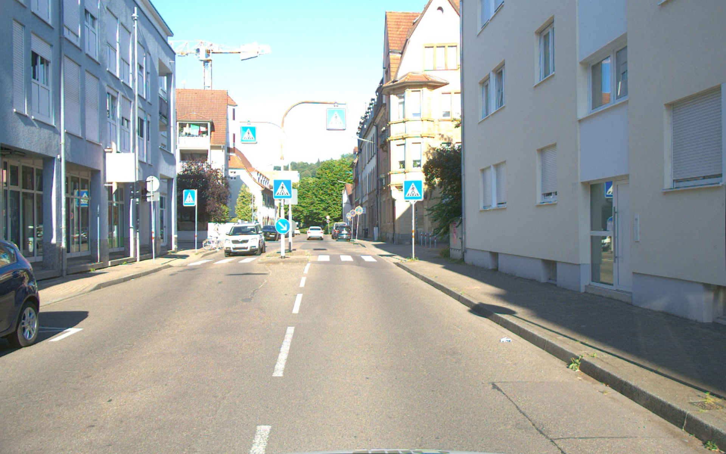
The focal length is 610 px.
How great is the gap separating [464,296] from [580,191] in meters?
3.21

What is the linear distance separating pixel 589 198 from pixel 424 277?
19.4 feet

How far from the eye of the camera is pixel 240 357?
6903 mm

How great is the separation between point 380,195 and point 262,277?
37.8 metres

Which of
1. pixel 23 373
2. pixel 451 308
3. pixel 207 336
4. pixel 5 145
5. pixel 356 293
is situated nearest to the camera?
pixel 23 373

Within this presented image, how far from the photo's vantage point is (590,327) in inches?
330

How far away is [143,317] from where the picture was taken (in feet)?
34.6

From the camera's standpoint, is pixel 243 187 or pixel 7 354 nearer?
pixel 7 354

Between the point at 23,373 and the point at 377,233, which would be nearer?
the point at 23,373

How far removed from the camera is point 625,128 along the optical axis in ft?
35.4

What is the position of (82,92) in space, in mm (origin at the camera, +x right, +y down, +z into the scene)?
(-9471, -4128, 20175)

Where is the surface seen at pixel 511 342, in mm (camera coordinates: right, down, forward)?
(1869, 1497, 8023)

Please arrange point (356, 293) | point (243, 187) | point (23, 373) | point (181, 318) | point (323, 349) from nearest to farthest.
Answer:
point (23, 373) → point (323, 349) → point (181, 318) → point (356, 293) → point (243, 187)

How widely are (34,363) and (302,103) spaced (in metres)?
18.9

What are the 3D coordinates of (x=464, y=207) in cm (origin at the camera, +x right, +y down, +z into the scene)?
(347, -53, 2222)

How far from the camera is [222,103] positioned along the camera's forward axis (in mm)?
68788

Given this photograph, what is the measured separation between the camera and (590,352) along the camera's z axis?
6667mm

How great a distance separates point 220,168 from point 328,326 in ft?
189

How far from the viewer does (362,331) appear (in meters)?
8.87

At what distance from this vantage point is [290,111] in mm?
24794

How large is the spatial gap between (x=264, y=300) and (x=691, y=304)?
7744 millimetres

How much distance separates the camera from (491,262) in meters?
19.3

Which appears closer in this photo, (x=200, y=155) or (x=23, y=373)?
(x=23, y=373)
